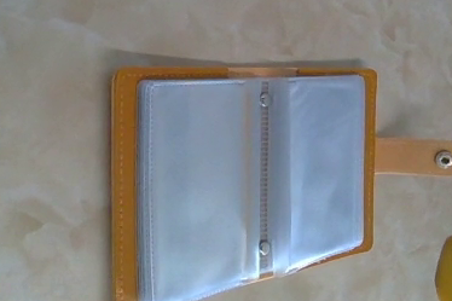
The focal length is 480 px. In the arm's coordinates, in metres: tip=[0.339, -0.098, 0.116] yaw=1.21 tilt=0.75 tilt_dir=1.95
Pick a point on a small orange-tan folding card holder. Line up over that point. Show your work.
Small orange-tan folding card holder: at (247, 195)
Going straight down, the gripper lands at: (44, 179)
Error right in the picture ≈ 0.089 m
Error up in the picture ≈ -0.014 m
Picture right, in the arm's axes = (cos(yaw), sin(yaw)) = (cos(1.21), sin(1.21)) = (0.353, 0.936)
Picture up, in the arm's axes = (-sin(yaw), cos(yaw)) = (-0.936, 0.353)
Move = error right × picture right + error up × picture up = 0.089 × (0.353, 0.936) + (-0.014) × (-0.936, 0.353) = (0.045, 0.078) m
Target = tip + move = (0.339, -0.098) + (0.045, 0.078) = (0.384, -0.020) m
Distance to move = √(0.045² + 0.078²) = 0.090 m
Lined up already (within 0.02 m)? 0.090 ≥ 0.02, so no
